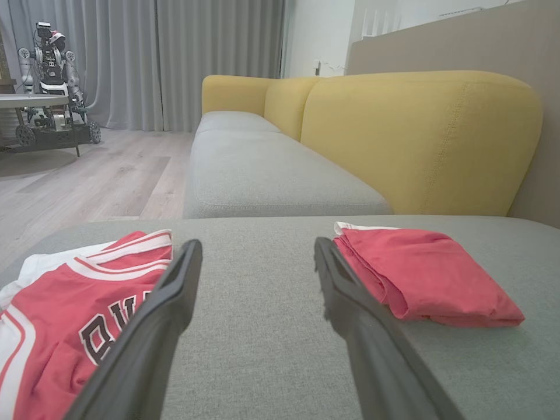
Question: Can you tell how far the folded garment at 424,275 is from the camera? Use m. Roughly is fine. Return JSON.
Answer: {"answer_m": 0.31}

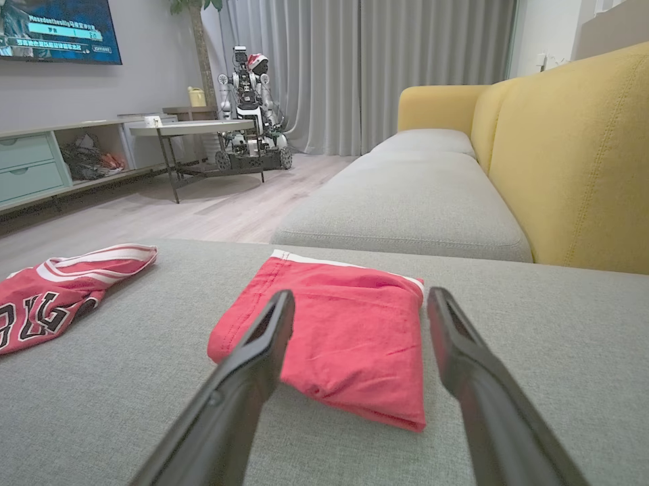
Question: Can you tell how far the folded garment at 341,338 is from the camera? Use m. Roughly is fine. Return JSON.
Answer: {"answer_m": 0.24}

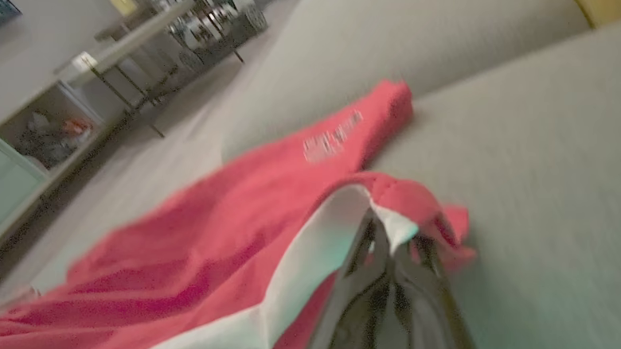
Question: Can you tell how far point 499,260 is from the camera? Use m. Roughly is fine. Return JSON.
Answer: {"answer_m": 0.18}

